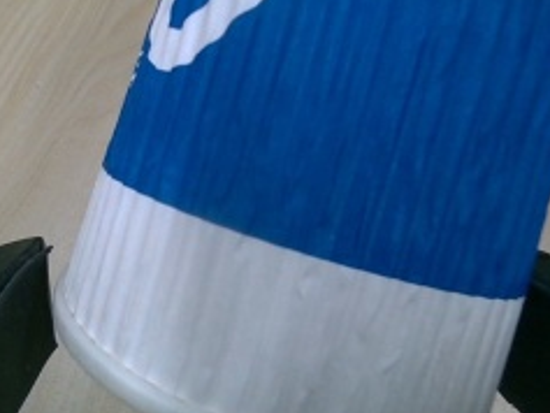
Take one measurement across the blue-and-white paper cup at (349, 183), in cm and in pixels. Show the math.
Real size: about 5.9 cm
Edges: (119, 121), (536, 234)
Apparent size = sqrt((536 - 119)^2 + (234 - 121)^2) = 432 px
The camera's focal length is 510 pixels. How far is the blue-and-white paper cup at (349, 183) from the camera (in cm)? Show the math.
Depth = focal length * real size / apparent size = 510 * 5.9 / 432 = 7.0 cm
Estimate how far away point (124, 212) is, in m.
0.070
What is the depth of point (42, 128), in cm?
23.1
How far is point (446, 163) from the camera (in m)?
0.063
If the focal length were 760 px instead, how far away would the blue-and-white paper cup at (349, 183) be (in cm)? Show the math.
Depth = focal length * real size / apparent size = 760 * 5.9 / 432 = 10.4 cm
